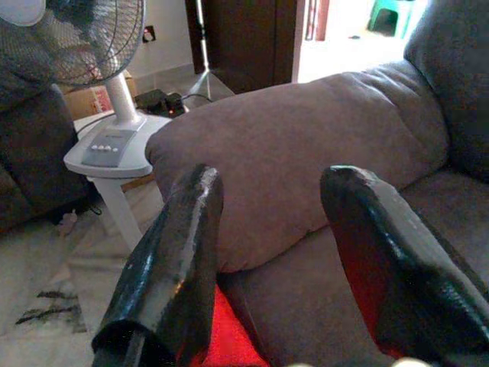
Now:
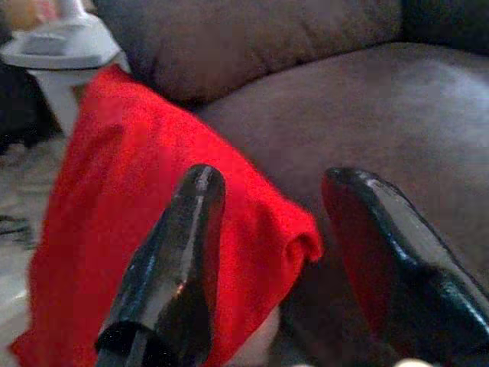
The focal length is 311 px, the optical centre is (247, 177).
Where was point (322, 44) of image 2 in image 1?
hidden
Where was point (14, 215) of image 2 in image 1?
[65, 292]
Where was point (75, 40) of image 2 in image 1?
[127, 150]
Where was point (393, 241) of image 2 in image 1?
on the gripper
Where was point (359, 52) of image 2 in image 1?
hidden
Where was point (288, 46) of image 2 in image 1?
hidden
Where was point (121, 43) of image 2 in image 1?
hidden
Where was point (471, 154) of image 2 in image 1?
out of view
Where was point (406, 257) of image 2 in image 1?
on the gripper
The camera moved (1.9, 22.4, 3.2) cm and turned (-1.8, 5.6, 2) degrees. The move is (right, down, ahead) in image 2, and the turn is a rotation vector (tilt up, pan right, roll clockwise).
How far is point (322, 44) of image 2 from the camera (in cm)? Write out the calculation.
In image 1: hidden, so can't triangulate
Depth ≈ 48.2 cm
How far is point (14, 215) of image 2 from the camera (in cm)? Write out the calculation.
In image 1: (65, 292)
Lens distortion: small
With the camera's turn undone = (65, 292) rotated by (1.8, -5.6, -2) degrees = (28, 295)
Disparity in y = 295 − 215 = 80 px
Pixels from centre = 295 − 177 = 118 px
Depth = (focal length × move down − pixels from centre × move ahead) ÷ disparity = (311 × 22.4 − 118 × 3.2) ÷ 80 = (6966.4 − 377.6) ÷ 80 = 6588.8 ÷ 80 = 82.4 cm
